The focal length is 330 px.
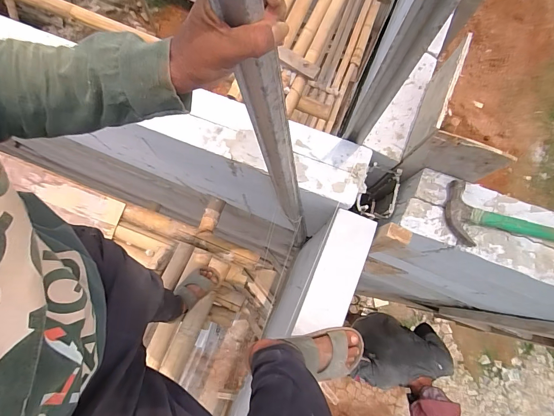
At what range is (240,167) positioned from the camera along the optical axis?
85.1cm

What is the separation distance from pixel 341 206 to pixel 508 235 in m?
0.36

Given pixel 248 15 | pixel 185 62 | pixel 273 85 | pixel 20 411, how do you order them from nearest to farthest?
pixel 20 411 → pixel 248 15 → pixel 185 62 → pixel 273 85

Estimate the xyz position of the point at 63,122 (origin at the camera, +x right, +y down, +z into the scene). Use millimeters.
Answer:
(-209, -84, 327)

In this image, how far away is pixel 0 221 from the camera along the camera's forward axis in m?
0.21

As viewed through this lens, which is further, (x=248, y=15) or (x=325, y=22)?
(x=325, y=22)

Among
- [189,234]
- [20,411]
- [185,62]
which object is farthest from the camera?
[189,234]

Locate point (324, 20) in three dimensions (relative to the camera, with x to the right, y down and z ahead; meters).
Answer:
(0.217, -0.849, 1.514)

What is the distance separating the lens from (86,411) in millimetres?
364

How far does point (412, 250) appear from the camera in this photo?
0.91m

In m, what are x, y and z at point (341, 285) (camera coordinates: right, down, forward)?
(0.156, 0.189, 0.811)

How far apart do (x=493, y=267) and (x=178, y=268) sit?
3.408ft

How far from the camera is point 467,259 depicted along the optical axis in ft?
2.61

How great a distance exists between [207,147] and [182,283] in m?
0.63

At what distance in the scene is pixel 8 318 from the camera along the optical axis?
20.6 centimetres

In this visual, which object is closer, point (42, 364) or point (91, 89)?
point (42, 364)

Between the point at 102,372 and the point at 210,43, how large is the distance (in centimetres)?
39.6

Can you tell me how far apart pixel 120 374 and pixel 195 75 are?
0.36 m

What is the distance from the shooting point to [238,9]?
0.26 meters

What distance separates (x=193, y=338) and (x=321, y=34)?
1396 millimetres

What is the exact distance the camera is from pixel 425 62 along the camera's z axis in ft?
2.77

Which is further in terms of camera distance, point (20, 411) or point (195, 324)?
point (195, 324)

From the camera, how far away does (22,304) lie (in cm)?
21.4
